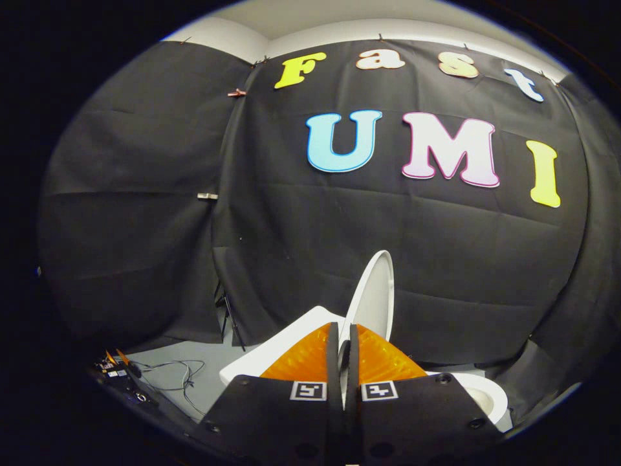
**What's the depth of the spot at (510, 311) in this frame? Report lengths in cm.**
Around 47.3 centimetres.

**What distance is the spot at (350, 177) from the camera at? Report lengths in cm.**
The camera is 75.2 centimetres from the spot at (350, 177).

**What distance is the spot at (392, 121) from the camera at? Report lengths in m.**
The camera is 0.670 metres from the spot at (392, 121).

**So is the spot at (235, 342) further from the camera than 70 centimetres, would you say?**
yes

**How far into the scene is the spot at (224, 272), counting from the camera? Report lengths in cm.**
Its depth is about 111.0 centimetres.

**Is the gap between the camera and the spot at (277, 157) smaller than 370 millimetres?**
no

